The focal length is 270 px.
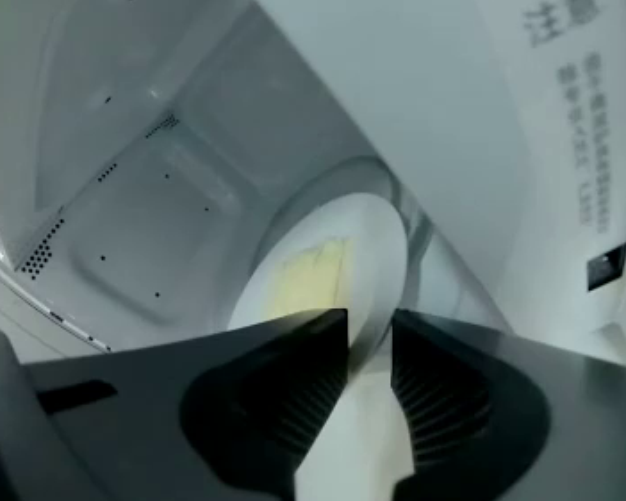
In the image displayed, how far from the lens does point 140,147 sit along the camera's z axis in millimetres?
297

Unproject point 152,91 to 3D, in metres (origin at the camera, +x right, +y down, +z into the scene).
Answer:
(-0.173, -0.150, 0.235)

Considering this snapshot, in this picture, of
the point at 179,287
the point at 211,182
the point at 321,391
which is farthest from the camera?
the point at 211,182

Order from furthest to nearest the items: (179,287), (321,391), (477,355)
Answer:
(179,287), (321,391), (477,355)

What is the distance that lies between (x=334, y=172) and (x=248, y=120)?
13.2 centimetres

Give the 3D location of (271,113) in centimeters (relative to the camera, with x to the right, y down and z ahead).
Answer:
(-5.5, -16.2, 30.1)

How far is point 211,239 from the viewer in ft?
1.184

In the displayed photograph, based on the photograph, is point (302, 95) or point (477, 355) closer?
point (477, 355)

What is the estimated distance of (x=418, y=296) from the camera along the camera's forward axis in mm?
143

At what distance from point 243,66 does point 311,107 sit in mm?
92

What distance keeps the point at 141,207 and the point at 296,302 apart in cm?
24.1

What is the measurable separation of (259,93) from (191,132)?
0.394 ft

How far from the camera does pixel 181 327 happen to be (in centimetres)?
28.6

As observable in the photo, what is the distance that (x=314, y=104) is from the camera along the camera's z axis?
0.918ft

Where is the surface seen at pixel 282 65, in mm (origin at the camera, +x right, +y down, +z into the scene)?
(-41, -196, 250)

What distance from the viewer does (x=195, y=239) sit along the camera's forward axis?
34.8 centimetres

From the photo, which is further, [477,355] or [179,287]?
[179,287]

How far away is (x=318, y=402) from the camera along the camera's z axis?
10.6cm

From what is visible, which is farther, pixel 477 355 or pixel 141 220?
pixel 141 220

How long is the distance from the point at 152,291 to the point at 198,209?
126 mm

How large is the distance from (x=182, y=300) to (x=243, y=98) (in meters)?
0.241

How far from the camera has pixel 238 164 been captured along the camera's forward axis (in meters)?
0.378

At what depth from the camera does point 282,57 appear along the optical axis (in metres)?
0.243
